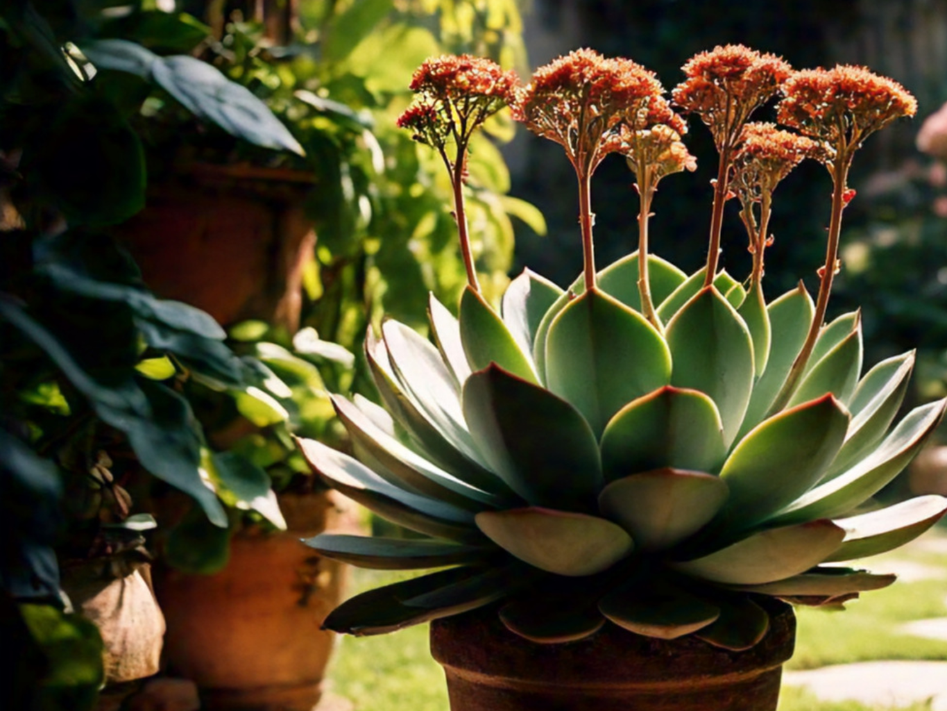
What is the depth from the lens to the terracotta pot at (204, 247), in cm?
192.5
